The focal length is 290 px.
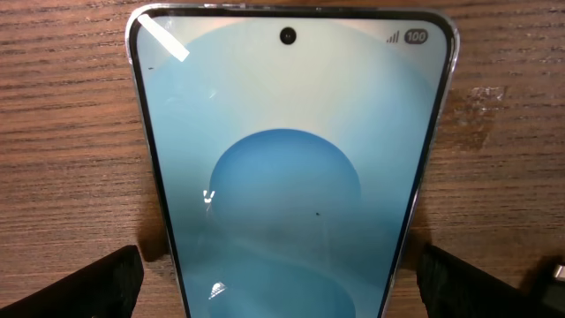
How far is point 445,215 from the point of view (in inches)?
3.55

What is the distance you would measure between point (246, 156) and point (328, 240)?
0.123 ft

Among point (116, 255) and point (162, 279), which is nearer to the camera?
point (116, 255)

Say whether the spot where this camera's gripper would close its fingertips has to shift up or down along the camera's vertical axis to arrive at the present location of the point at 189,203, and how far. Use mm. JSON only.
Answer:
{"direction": "up", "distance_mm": 21}

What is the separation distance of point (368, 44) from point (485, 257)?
0.084 metres

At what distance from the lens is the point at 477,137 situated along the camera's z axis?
78 millimetres

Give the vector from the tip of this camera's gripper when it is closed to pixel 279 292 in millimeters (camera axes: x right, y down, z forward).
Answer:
(0, 13, 5)

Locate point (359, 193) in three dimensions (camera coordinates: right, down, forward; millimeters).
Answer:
(22, 9, 82)

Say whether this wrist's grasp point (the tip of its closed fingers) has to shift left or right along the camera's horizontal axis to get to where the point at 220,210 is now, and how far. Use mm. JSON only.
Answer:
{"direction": "left", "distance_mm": 18}

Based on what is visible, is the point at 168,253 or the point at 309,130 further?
the point at 168,253

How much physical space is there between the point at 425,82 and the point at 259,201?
0.176ft

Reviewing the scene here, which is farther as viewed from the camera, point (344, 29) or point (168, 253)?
point (168, 253)

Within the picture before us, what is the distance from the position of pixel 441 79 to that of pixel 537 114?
30 mm

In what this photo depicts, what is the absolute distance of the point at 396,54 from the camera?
2.60 inches

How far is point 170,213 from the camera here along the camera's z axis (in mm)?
87

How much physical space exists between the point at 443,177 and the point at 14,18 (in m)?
0.120

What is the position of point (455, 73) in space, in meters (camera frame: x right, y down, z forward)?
(0.043, -0.022, 0.071)

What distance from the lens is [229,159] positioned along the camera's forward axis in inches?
3.07

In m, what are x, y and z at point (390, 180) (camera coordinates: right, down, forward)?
(0.030, 0.006, 0.080)

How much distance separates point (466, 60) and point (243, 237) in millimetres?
78

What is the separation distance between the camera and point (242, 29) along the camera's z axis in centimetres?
6.4

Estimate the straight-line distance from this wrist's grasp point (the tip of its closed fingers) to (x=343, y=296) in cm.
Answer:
2.7

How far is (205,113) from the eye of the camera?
2.84 inches

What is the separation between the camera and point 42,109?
0.257 feet

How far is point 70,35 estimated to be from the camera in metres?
0.069
